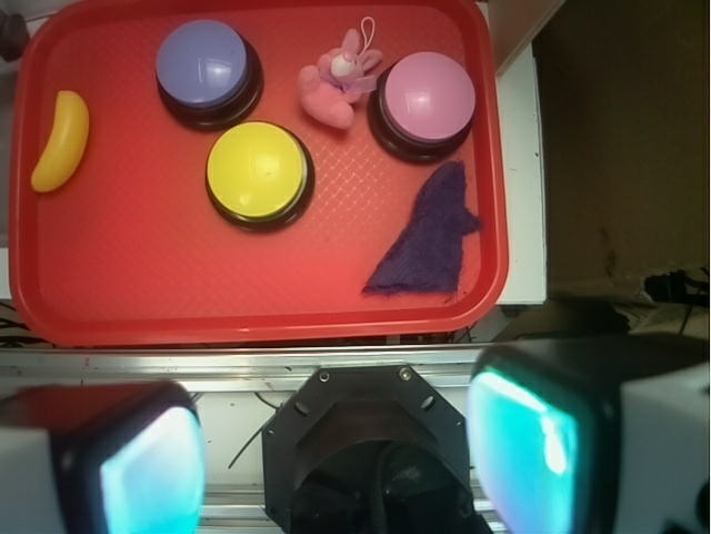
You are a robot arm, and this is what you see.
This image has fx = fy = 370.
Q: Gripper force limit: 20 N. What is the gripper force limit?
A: 20 N
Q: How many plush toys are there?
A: One plush toy.
Q: The pink plush toy @ (333, 89) to the purple button @ (203, 62), how far (centimetres)? Number only.
A: 9.9
Q: Estimate depth: the pink plush toy @ (333, 89). I need it in centimetres. Number only.
A: 27.1
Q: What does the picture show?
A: A robot gripper's view of a tray holding round push buttons, a toy banana, a small plush toy and a piece of cloth.
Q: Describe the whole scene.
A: A red tray with a raised rim sits on a white surface, with several colourful objects spread across it. Below the tray are metal rails and a black gripper with two blurry fingers glowing blue-green. The area to the right is dark and shadowy.
